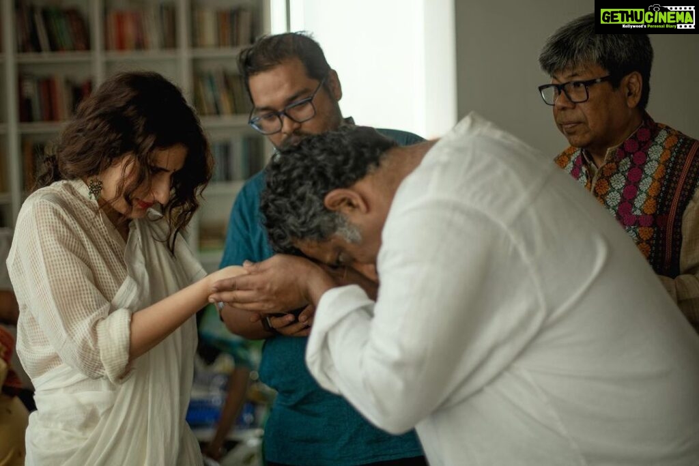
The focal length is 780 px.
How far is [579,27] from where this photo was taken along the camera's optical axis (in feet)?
6.82

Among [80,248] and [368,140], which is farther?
[80,248]

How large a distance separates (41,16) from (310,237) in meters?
4.06

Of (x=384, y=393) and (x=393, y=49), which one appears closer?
(x=384, y=393)

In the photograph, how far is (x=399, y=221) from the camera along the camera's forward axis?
102 cm

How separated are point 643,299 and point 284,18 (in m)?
3.36

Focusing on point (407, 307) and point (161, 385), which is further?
point (161, 385)

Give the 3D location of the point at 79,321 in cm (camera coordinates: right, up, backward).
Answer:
(-49, -16, -141)

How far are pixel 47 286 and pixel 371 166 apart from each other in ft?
2.14

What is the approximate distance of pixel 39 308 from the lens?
1.42m

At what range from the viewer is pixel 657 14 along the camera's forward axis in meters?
2.96

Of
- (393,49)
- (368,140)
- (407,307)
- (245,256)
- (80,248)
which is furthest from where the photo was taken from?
(393,49)

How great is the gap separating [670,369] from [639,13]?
2.17 meters

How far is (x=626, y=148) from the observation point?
200 cm

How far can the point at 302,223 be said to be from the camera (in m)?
1.19

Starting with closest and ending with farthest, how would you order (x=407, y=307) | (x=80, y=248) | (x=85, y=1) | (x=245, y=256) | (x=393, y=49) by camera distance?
(x=407, y=307), (x=80, y=248), (x=245, y=256), (x=393, y=49), (x=85, y=1)

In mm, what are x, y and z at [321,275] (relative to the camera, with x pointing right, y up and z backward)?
(-45, -69, -1279)

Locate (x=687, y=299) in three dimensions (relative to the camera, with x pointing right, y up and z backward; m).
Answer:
(0.76, -0.15, -1.75)

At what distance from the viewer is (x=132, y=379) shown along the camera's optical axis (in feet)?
5.09

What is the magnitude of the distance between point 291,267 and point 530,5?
2253 millimetres

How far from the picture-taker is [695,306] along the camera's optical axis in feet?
5.77

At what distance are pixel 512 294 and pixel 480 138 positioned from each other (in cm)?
25

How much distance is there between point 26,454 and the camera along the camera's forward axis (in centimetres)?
157
